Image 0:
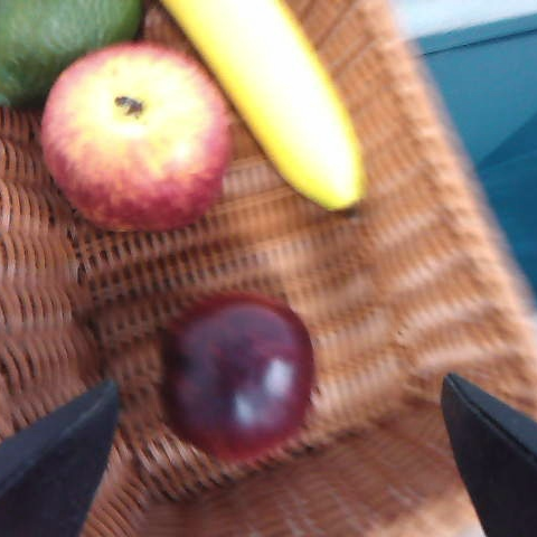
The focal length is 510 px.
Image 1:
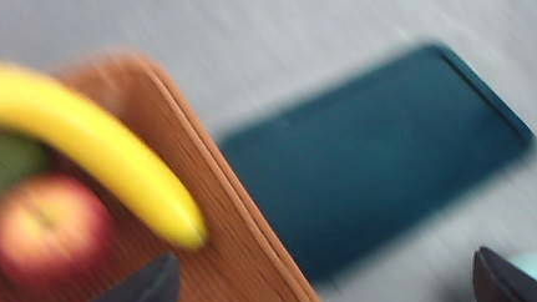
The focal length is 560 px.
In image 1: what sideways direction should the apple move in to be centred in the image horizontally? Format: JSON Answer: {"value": "right"}
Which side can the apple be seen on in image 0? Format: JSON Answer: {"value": "left"}
